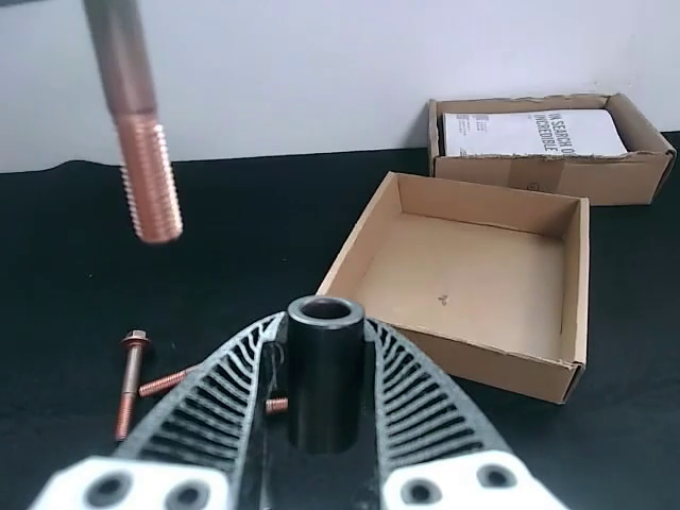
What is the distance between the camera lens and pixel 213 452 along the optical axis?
3.32 inches

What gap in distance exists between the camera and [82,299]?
0.388 metres

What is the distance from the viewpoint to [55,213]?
483 mm

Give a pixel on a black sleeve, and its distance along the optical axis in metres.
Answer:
(326, 388), 0.120 metres

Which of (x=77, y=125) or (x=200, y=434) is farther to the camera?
(x=77, y=125)

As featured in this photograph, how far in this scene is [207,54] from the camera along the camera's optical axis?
45.4 cm

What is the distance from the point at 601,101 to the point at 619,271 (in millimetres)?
193

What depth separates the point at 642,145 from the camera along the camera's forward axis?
0.393 meters

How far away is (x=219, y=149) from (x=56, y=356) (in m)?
0.265

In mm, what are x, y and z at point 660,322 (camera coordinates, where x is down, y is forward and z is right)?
(49, 317, 213)

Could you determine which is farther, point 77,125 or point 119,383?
point 77,125

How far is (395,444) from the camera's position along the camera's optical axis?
8.7 cm

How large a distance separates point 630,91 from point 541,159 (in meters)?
0.164

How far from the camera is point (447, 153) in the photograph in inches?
16.49

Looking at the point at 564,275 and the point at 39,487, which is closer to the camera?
the point at 39,487

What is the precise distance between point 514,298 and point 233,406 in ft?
0.929

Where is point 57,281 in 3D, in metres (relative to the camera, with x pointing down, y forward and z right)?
(0.028, 0.408, -0.234)

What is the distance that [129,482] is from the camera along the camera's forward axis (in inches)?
2.90
